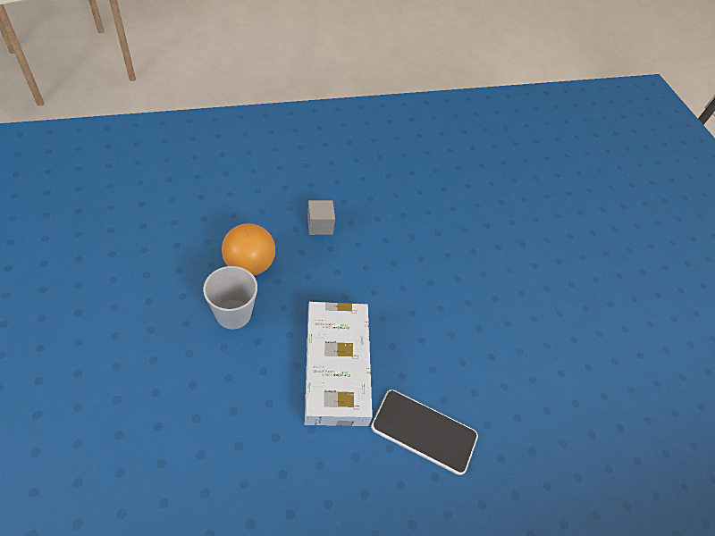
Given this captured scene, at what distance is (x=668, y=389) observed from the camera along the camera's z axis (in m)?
0.88

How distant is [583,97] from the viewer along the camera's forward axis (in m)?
1.29

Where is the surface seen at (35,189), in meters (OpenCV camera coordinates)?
(-0.550, -0.134, 0.948)

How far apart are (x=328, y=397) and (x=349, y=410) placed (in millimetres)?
34

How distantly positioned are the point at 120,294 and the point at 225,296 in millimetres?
162

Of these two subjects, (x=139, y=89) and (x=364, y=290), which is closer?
(x=364, y=290)

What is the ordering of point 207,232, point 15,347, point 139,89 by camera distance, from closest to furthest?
point 15,347 < point 207,232 < point 139,89

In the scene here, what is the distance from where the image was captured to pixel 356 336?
821mm

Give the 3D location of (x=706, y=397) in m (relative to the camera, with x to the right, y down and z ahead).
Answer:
(0.553, 0.205, 0.879)

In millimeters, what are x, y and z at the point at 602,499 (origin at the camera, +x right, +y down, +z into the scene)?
(339, 320, 767)

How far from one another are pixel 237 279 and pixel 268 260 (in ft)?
0.20

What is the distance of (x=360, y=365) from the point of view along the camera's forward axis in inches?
31.30

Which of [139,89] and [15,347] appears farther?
[139,89]

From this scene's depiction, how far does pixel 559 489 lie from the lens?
2.519 feet

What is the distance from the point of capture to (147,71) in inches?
96.81

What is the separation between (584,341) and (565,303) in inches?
2.93

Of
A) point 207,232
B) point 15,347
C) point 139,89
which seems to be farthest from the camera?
point 139,89

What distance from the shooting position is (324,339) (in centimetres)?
81.1

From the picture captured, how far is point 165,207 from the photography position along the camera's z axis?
3.152 ft

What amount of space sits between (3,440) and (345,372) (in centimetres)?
45.1

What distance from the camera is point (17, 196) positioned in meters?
0.94

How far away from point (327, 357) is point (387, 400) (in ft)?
0.35

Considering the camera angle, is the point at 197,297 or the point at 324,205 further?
the point at 324,205
